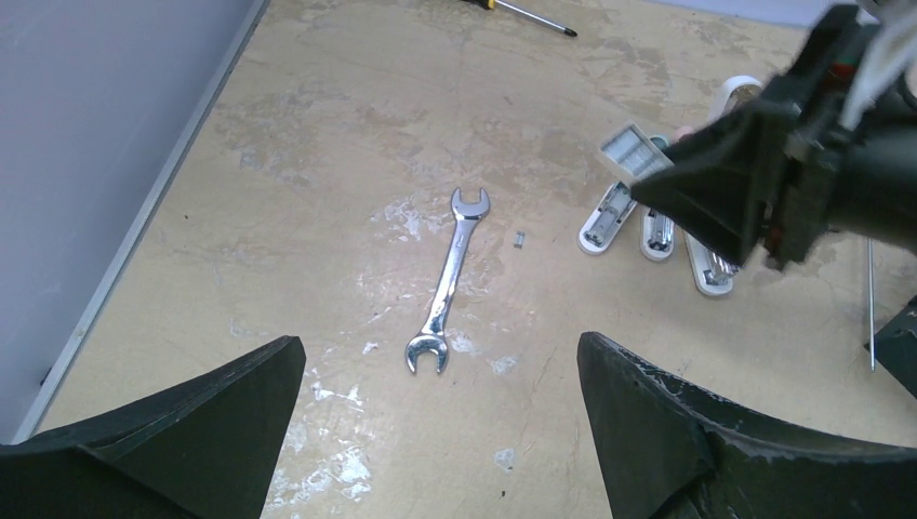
Operator: How far past the fingertips, in the pointing direction, is the wrench? Use a full sentence.
Robot: In the gripper's forward direction, the gap from the tips to the wrench measures 4.8 inches.
Operator: Does the wrench appear on the left or right relative to the tool tip? Use a full sentence.
Robot: With respect to the fingers, the wrench is located on the left.
